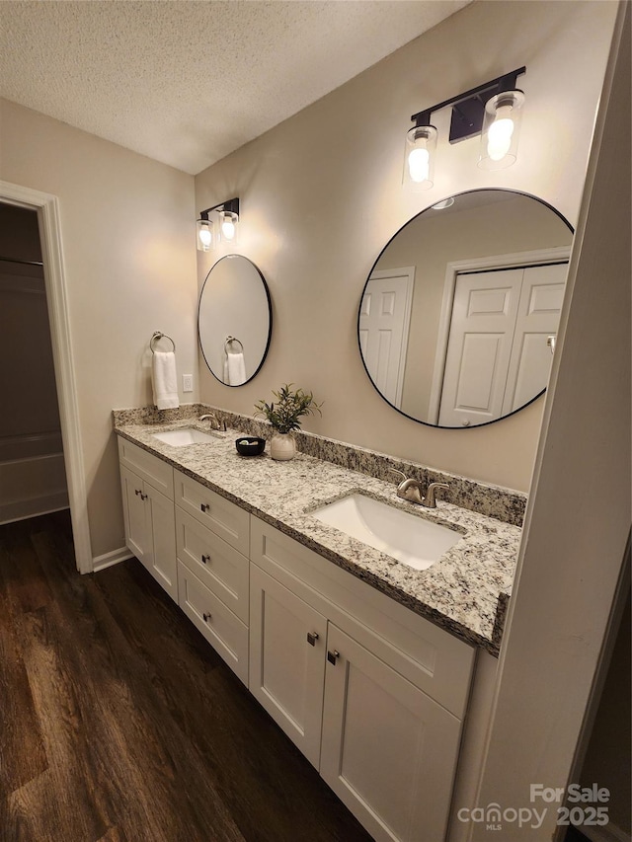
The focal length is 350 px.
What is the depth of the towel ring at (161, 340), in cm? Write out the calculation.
Edges: (149, 343), (175, 343)
Physical size ≈ 16.1 cm
Size in pixels = 175 - 149 = 26 px
Depth = focal length · physical size / size in pixels = 350 · 16.1 / 26 = 216.7 cm
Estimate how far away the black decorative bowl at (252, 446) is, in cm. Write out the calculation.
Edges: (235, 446), (265, 446)
Physical size ≈ 14.6 cm
Size in pixels = 265 - 235 = 30 px
Depth = focal length · physical size / size in pixels = 350 · 14.6 / 30 = 170.3 cm
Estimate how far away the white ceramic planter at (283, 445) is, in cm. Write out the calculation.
Edges: (283, 434), (283, 461)
Physical size ≈ 12.7 cm
Size in pixels = 461 - 434 = 27 px
Depth = focal length · physical size / size in pixels = 350 · 12.7 / 27 = 164.6 cm
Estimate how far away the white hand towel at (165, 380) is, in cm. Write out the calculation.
Edges: (161, 351), (167, 409)
Physical size ≈ 36.1 cm
Size in pixels = √((167 - 161)² + (409 - 351)²) = 58 px
Depth = focal length · physical size / size in pixels = 350 · 36.1 / 58 = 217.8 cm
